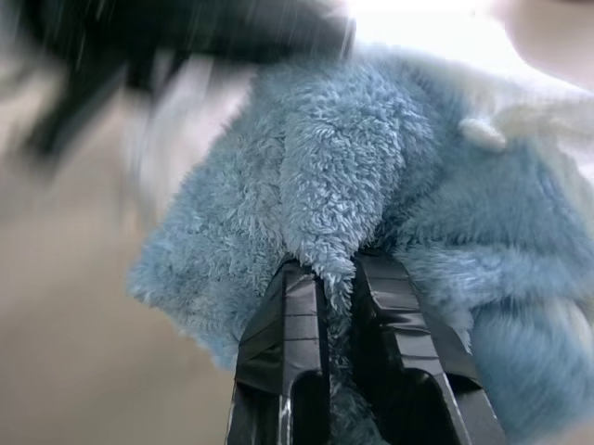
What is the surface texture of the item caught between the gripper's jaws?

Fluffy, with short tufted pile

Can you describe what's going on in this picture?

A gripper with two black fingers is pinching a fuzzy blue piece of fabric, with some white fabric visible behind it at the upper right. Another dark, blurry object, possibly a second gripper, reaches in at the upper left. The background is a blurry beige surface.

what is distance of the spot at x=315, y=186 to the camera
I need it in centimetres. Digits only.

8.5

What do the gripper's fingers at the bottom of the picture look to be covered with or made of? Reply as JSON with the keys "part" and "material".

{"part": "gripper fingers", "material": "shiny black plastic or tape"}

